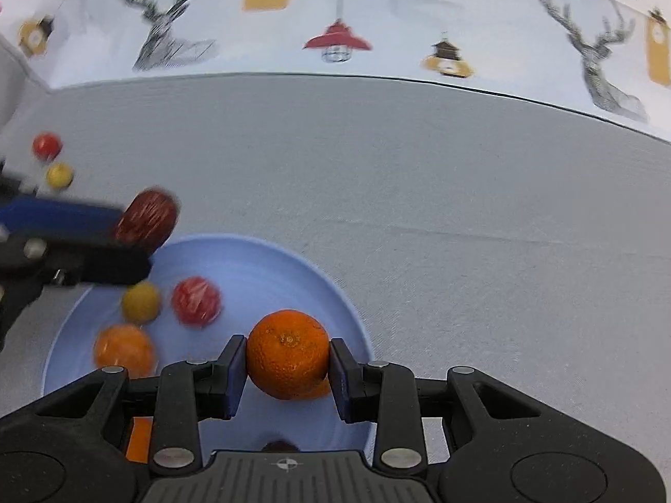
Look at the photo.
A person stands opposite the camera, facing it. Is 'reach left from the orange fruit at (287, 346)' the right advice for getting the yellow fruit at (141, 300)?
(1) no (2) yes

(1) no

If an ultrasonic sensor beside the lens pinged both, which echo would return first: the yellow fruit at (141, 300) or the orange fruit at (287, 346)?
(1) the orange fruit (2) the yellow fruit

(1) the orange fruit

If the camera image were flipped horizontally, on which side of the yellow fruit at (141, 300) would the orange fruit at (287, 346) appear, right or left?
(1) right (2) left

(2) left

